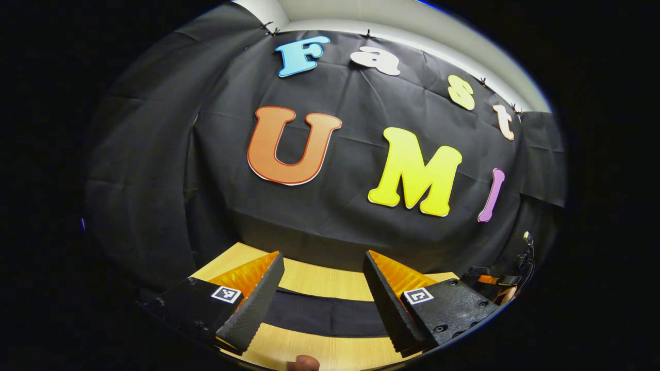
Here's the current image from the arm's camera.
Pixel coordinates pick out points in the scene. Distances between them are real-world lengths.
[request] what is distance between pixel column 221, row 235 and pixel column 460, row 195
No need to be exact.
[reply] Roughly 38 in in a straight line.
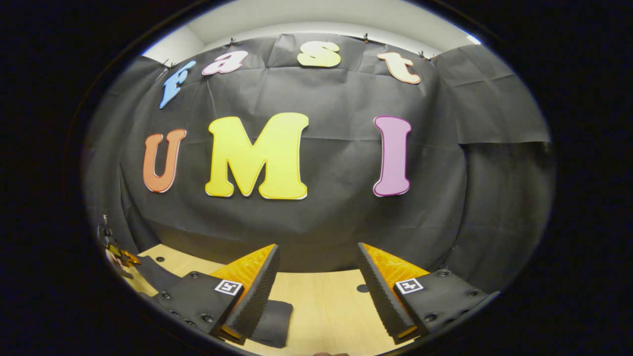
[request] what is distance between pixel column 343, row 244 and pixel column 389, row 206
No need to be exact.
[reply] Roughly 9 in in a straight line.
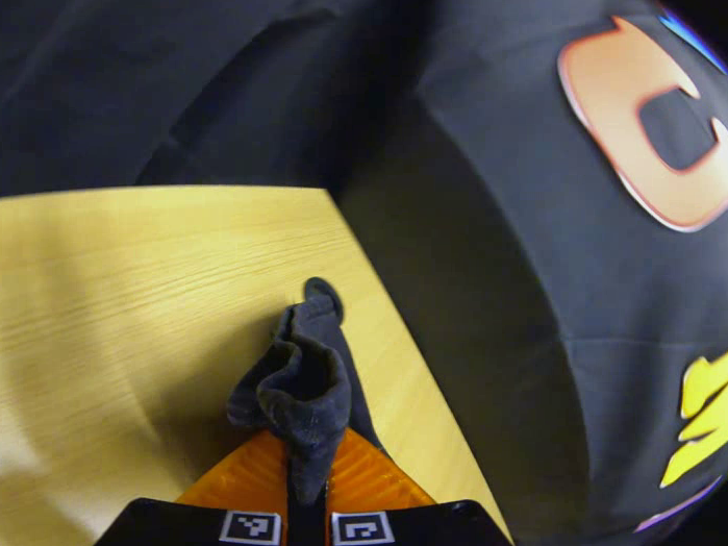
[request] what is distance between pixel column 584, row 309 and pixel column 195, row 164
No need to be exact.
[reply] Roughly 22 in in a straight line.
